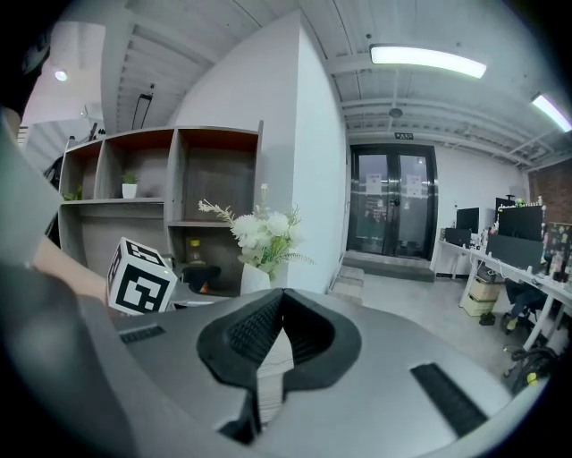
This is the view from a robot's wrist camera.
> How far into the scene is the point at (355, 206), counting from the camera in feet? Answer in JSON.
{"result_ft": 9.0}
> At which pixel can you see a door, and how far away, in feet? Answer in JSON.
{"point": [393, 201], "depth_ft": 7.7}
